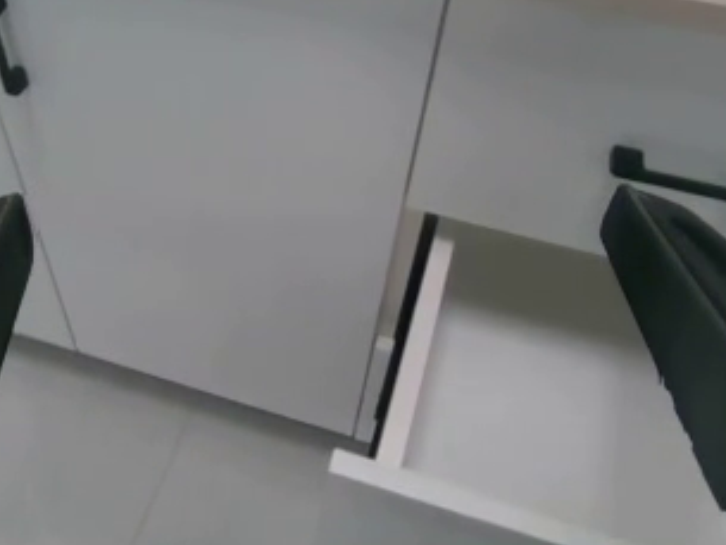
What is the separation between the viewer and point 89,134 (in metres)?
0.68

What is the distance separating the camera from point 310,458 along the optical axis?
3.528 feet

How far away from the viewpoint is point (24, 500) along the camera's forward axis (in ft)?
3.22

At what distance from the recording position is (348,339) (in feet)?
2.75

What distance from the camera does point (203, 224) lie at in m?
0.75

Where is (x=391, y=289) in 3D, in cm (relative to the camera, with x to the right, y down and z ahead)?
(2.4, 1.6, 75.7)

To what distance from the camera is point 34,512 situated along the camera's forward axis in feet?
3.20

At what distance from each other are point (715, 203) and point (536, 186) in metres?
0.13

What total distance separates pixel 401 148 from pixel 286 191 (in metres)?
0.12

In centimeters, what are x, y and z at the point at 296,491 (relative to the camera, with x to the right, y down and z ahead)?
(-9.4, 29.5, 104.7)

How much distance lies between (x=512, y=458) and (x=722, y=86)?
369mm

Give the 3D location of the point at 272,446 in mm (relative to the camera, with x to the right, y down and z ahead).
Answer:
(-130, 242, 1078)

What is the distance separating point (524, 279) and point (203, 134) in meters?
0.39

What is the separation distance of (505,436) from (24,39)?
0.56m

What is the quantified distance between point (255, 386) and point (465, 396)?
1.018ft

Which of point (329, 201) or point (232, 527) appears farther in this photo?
point (232, 527)

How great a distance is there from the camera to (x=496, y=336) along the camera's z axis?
807 millimetres

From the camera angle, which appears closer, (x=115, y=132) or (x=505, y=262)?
(x=115, y=132)

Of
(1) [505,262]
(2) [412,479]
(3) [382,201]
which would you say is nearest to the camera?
(2) [412,479]

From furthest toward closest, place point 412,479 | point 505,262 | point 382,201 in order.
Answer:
1. point 505,262
2. point 382,201
3. point 412,479

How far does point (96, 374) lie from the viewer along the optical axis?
3.604ft

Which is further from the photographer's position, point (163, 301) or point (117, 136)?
point (163, 301)

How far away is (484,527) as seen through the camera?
0.54 m
